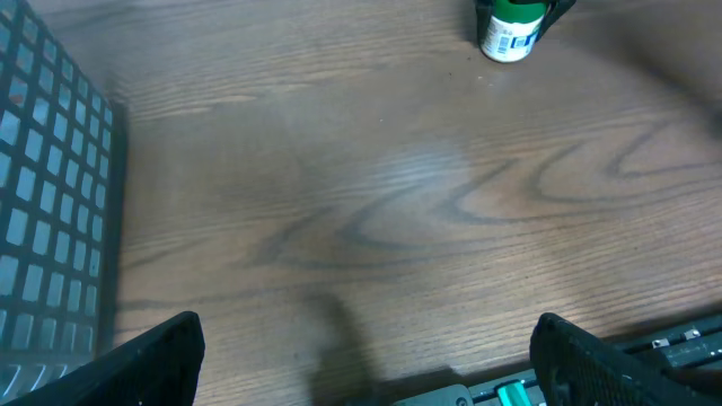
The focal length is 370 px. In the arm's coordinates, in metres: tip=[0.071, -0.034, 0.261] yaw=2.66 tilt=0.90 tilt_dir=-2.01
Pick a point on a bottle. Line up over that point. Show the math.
Bottle: pixel (514, 21)
Going straight down, the gripper lands at: (376, 364)
Error right in the image ≈ 0.161 m
Error up in the image ≈ 0.361 m
Image right, in the arm's axes = (cos(yaw), sin(yaw)) = (cos(2.66), sin(2.66)) = (-0.886, 0.463)
Image up, in the arm's axes = (-sin(yaw), cos(yaw)) = (-0.463, -0.886)
Move = error right × image right + error up × image up = 0.161 × (-0.886, 0.463) + 0.361 × (-0.463, -0.886) = (-0.310, -0.245) m
New position = tip + move = (0.071, -0.034) + (-0.310, -0.245) = (-0.239, -0.279) m
Distance to move = √((-0.310)² + (-0.245)²) = 0.395 m
Lined up to begin with (within 0.02 m)? 0.395 ≥ 0.02, so no
